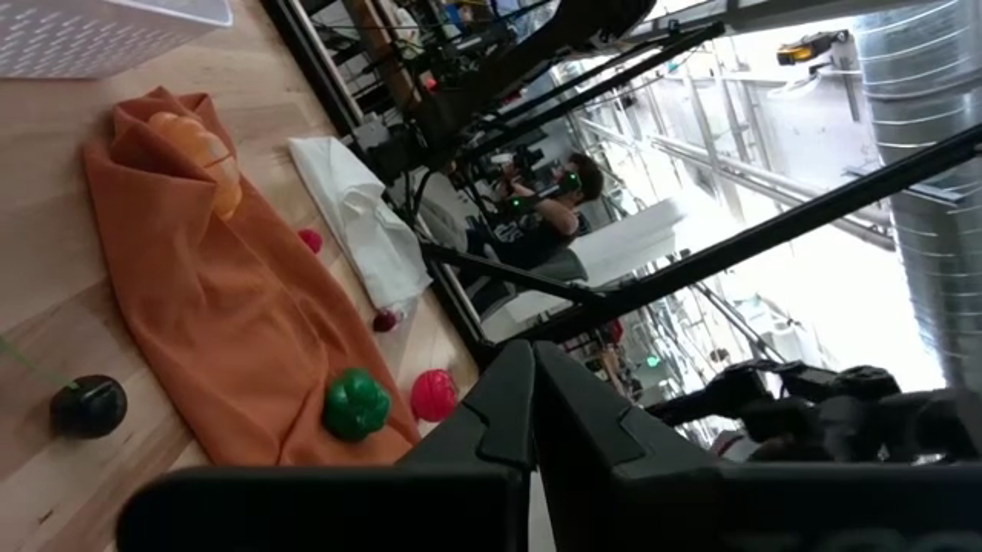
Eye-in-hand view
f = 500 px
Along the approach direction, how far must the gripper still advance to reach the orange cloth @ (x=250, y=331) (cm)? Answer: 19.2
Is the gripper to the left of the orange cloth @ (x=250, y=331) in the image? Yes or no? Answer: no
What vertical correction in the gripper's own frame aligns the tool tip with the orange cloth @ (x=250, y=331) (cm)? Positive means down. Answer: 8.5
